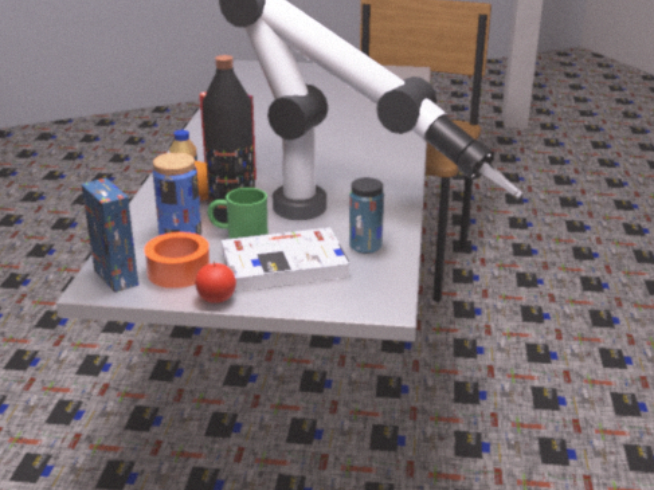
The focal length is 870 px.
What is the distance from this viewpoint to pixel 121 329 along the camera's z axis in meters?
2.630

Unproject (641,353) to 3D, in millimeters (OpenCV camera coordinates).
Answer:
(914, 316, 2521)

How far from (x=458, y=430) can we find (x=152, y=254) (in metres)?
1.103

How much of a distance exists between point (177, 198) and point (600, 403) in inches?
53.98

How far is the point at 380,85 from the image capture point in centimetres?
153.3

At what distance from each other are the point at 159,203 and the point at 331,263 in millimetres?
332

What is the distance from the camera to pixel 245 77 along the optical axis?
2442 millimetres

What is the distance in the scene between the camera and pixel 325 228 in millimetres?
1566

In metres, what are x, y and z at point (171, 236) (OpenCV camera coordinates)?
(-0.267, -0.014, 1.495)

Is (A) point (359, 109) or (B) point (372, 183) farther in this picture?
(A) point (359, 109)

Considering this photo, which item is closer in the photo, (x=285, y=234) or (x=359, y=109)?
(x=285, y=234)

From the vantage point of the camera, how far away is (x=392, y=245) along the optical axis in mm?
1571

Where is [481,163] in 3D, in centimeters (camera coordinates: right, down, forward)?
(25.8, -13.7, 145.8)

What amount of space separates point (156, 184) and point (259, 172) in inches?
14.63

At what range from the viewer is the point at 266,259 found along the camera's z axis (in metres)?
1.466

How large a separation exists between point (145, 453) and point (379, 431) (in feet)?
1.930

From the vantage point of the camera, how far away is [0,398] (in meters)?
2.340

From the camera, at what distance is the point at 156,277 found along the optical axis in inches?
56.60

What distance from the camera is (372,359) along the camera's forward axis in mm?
2497

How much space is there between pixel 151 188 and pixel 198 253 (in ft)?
1.286
